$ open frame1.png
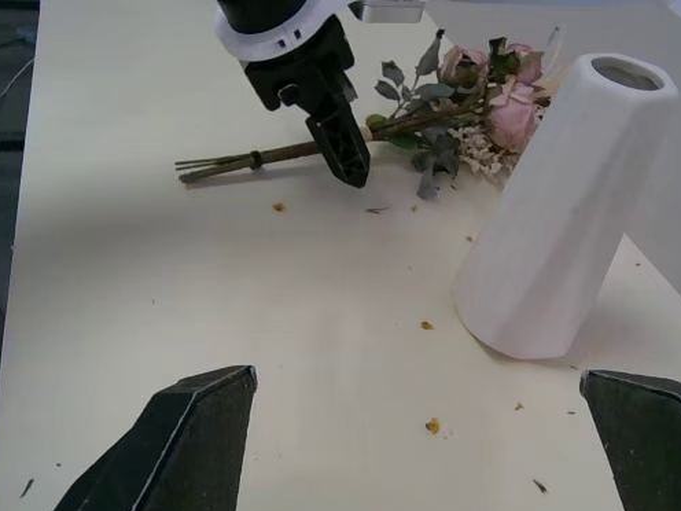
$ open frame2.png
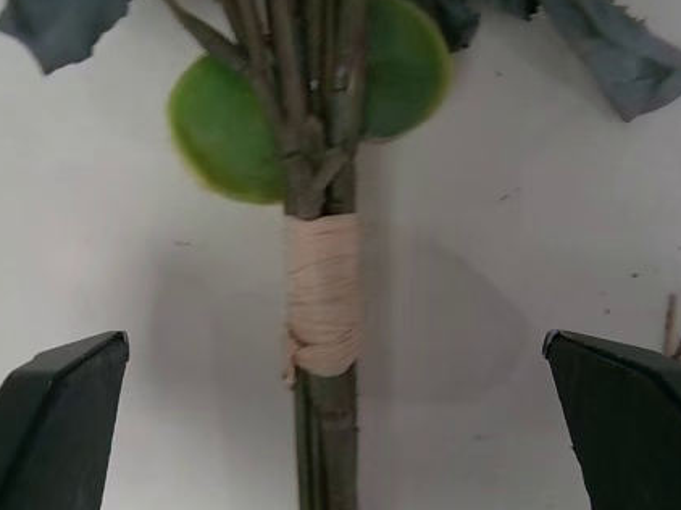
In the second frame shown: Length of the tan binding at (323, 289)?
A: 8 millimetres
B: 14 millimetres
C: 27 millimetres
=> C
